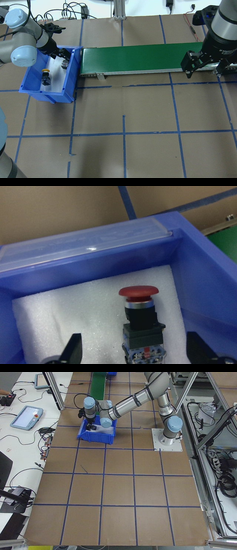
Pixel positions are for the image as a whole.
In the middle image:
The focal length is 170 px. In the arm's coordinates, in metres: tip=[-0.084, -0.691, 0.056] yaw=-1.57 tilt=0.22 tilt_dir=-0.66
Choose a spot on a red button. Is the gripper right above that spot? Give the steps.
Red button: pixel (140, 314)
Spot straight below the gripper: (132, 337)
Gap right in the image ≈ 0.006 m
Gap up in the image ≈ 0.022 m
Image right, in the arm's axes = (cos(yaw), sin(yaw)) = (cos(-1.57), sin(-1.57)) = (0.001, -1.000)
Image up, in the arm's axes = (-sin(yaw), cos(yaw)) = (1.000, 0.001)
Move = gap right * image right + gap up * image up = 0.006 * (0.001, -1.000) + 0.022 * (1.000, 0.001) = (0.022, -0.006) m
Goal = tip + move = (-0.084, -0.691) + (0.022, -0.006) = (-0.062, -0.697) m
Length of the move = sqrt(0.022^2 + (-0.006)^2) = 0.023 m
Lined up (within 0.02 m)? 0.023 >= 0.02, so no
